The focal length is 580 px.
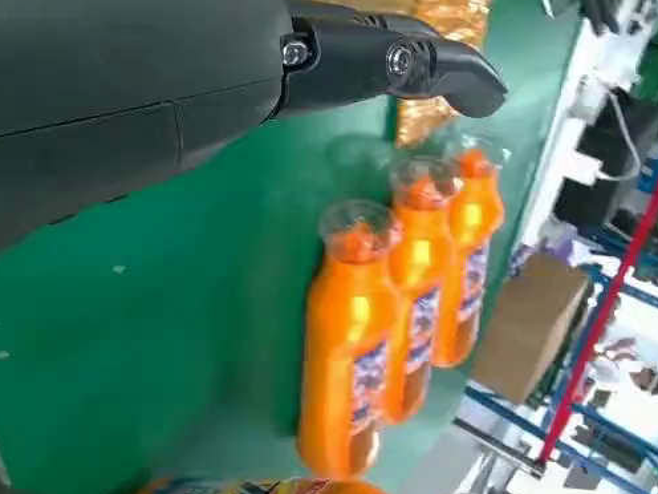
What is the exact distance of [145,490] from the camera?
1.360ft

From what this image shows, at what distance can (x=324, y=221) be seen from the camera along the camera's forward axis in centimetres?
45.6

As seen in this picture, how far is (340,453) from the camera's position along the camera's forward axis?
53.1 centimetres

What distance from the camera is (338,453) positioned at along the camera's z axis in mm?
530

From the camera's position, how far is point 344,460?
53.7 centimetres

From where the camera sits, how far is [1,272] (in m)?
0.26

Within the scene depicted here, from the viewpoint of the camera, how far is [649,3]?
3.345 ft
